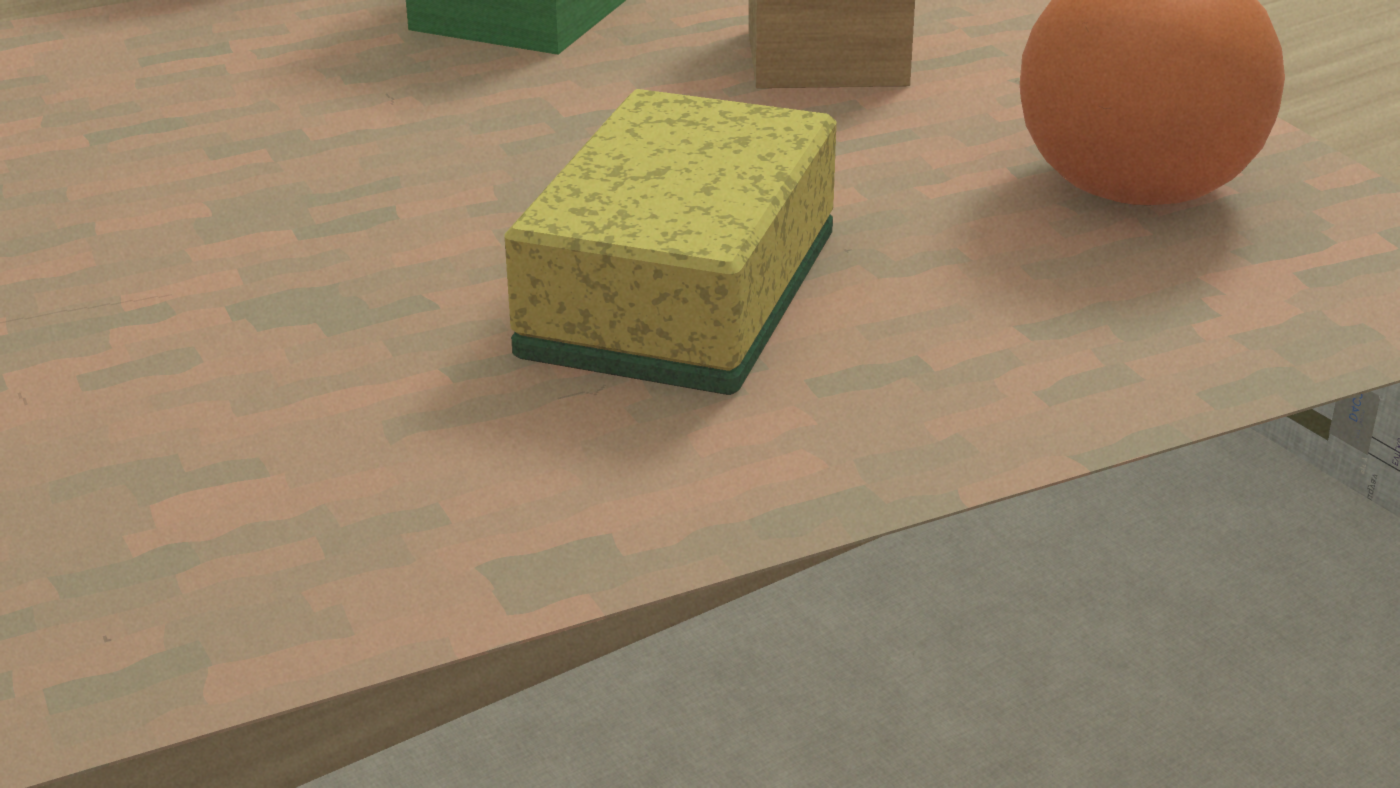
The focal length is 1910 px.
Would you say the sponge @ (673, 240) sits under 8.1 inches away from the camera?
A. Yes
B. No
B. No
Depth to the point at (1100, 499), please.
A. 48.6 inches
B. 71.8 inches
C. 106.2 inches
B. 71.8 inches
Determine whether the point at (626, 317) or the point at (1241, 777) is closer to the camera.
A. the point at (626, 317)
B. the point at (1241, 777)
A. the point at (626, 317)
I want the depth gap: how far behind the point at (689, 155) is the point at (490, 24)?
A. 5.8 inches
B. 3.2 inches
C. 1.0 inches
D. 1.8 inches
A. 5.8 inches
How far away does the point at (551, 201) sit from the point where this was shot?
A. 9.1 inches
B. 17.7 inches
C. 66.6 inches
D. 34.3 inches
B. 17.7 inches
